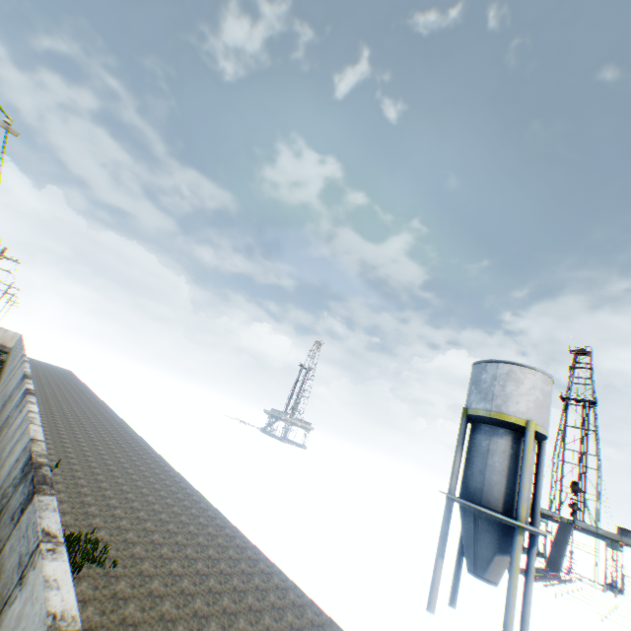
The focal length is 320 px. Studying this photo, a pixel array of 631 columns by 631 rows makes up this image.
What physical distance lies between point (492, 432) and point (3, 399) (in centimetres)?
2386

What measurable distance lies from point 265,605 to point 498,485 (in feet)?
39.0

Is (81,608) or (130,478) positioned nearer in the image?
(81,608)

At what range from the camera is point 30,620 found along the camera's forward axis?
239 cm

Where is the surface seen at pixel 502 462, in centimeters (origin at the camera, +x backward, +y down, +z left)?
(-1589, 742, -941)

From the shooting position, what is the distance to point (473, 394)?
1809cm

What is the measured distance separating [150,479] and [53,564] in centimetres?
1886

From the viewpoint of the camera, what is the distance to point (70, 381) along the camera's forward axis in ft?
165

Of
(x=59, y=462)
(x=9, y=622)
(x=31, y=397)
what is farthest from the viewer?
(x=59, y=462)

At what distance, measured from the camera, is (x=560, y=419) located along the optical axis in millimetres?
54656

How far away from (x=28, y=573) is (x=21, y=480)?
2597 mm

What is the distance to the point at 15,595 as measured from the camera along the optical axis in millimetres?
2805

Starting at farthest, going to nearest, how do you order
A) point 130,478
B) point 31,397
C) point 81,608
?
point 130,478 > point 31,397 > point 81,608

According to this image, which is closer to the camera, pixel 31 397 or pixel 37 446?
pixel 37 446

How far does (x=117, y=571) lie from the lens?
943cm

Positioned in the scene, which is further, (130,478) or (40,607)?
(130,478)

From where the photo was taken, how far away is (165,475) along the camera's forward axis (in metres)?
20.3

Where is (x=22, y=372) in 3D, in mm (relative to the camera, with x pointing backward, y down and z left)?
(-14891, 2676, 13844)

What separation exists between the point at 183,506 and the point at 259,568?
5773 mm

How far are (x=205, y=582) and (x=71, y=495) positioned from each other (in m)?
7.01

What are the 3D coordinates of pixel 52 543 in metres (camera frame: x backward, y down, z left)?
(-3.05, 2.21, 2.54)

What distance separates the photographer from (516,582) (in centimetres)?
1357

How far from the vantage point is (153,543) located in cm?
1169
